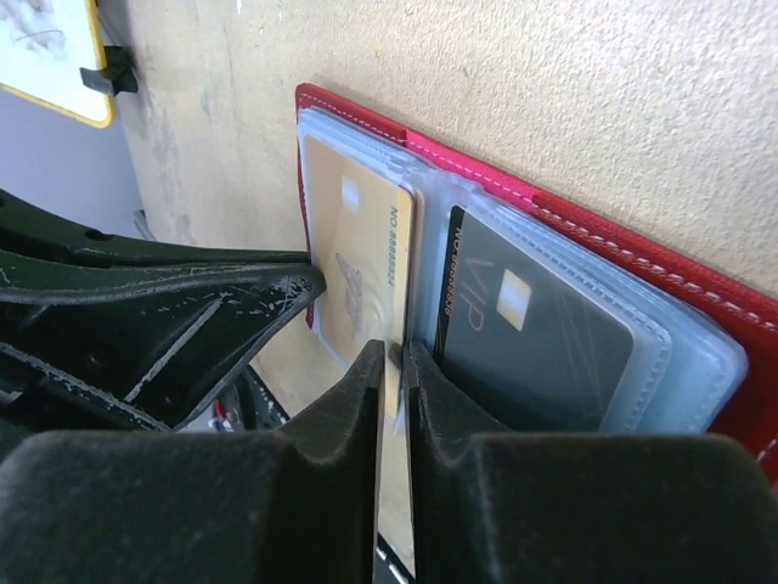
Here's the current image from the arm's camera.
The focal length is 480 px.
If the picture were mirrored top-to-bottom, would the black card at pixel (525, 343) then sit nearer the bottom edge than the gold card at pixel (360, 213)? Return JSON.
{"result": "no"}
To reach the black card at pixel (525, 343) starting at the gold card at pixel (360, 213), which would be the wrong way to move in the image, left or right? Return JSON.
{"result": "left"}
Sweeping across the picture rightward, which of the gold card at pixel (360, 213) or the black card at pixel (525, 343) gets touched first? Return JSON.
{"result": "the gold card"}
